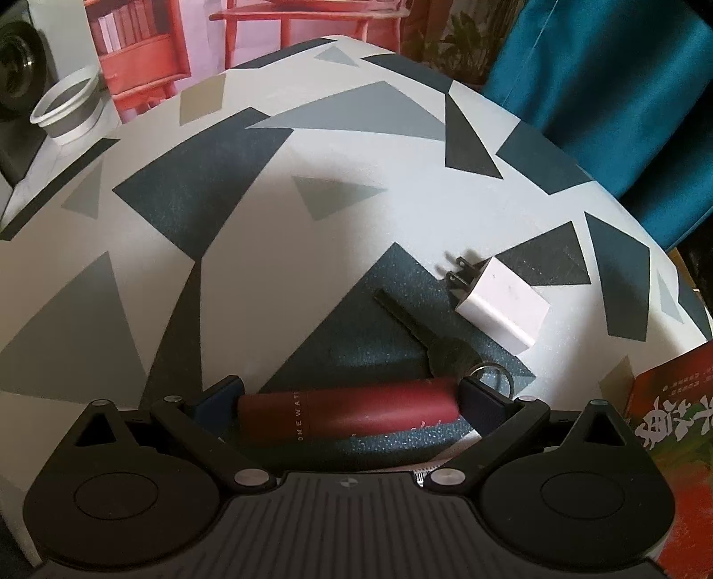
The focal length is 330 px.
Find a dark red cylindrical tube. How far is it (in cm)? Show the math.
Pixel: (379, 409)
Endpoints: (346, 387), (350, 436)
Apparent size = √((350 - 346)² + (436 - 387)²) = 49 px
Actual size ≈ 2.0 cm
Distance = focal length · actual size / apparent size = 330 · 2.0 / 49 = 13.5 cm
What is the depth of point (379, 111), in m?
0.258
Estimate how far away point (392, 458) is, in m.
0.146
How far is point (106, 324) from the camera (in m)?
0.153
